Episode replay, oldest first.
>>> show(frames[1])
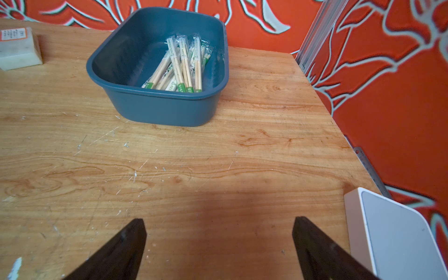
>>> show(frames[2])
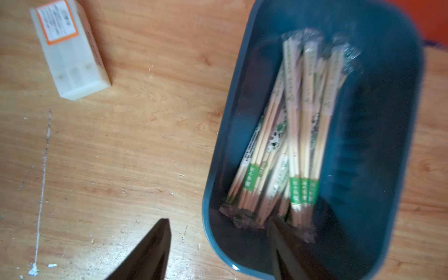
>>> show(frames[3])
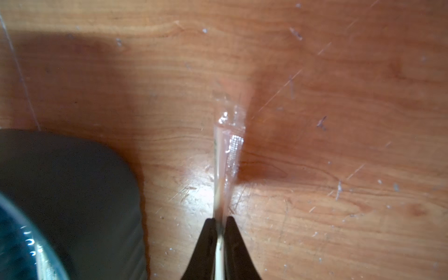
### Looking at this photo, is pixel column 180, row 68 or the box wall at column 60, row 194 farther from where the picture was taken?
pixel column 180, row 68

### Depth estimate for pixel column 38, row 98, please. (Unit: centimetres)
12.9 centimeters

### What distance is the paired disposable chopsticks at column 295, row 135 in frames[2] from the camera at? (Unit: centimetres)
18.9 centimeters

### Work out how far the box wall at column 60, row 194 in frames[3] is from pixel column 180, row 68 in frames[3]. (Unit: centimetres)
8.8 centimeters

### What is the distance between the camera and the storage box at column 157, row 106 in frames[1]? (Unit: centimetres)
19.3 centimeters

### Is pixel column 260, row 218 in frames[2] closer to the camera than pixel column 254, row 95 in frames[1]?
yes

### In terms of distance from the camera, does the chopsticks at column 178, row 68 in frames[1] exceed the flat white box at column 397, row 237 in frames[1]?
yes

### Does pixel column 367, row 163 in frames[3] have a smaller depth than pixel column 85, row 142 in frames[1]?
yes

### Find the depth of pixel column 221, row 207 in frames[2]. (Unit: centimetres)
18.4 centimeters

